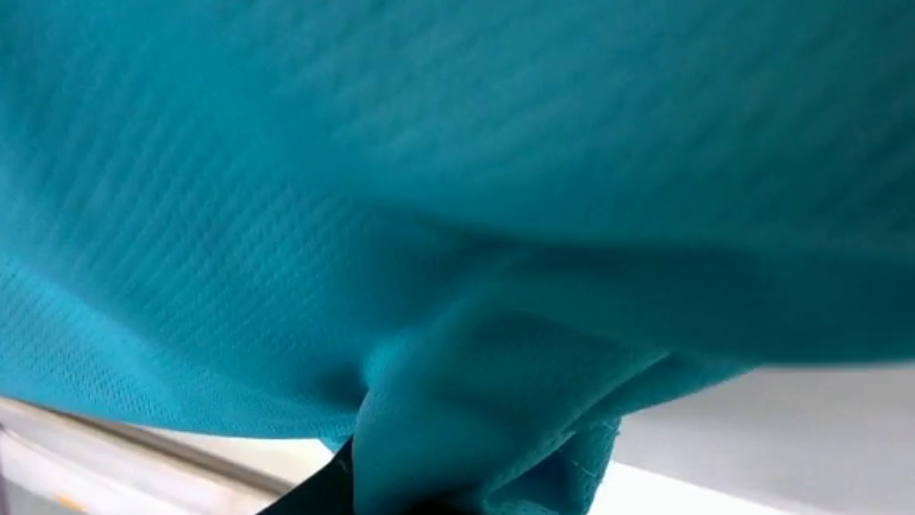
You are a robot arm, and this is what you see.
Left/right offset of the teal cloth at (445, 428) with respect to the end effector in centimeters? 0.9 centimetres to the right.
